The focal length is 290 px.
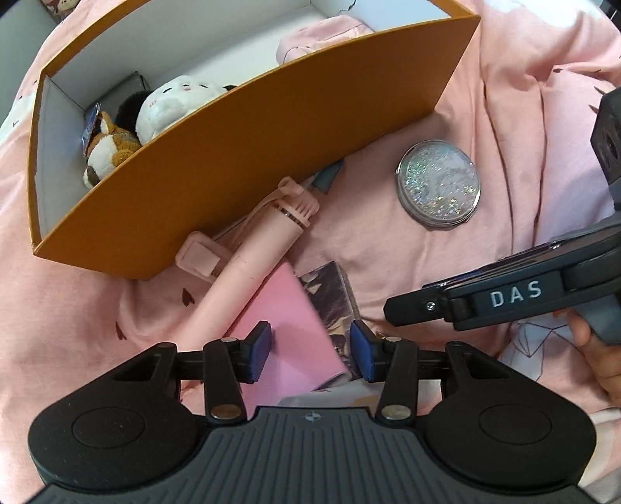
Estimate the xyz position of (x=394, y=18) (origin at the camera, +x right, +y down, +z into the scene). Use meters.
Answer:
(0.068, -0.193, 0.167)

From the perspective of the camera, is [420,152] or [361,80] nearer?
[361,80]

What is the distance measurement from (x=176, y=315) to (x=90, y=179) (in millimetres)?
117

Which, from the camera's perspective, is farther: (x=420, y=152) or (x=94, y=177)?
(x=420, y=152)

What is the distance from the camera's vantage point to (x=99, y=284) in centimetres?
16.2

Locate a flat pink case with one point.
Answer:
[287,330]

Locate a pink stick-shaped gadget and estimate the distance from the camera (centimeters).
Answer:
[253,268], 17.4 centimeters

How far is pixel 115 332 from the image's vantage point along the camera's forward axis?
0.174m

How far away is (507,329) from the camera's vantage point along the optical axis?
16.9 cm

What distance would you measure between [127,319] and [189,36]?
0.871 feet

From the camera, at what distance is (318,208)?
0.191 metres

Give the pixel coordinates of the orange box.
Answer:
(271,155)

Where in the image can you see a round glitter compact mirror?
(438, 183)

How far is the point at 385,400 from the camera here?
2.51 inches

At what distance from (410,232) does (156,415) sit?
18.4 centimetres

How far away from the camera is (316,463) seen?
4.4 cm

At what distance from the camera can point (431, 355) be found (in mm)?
91

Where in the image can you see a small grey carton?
[333,299]

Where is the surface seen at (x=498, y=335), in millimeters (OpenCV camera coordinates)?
(137, 58, 172)

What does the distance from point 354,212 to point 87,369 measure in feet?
0.758

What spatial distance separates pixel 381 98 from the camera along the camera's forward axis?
5.95 inches

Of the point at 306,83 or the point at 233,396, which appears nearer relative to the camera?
the point at 233,396
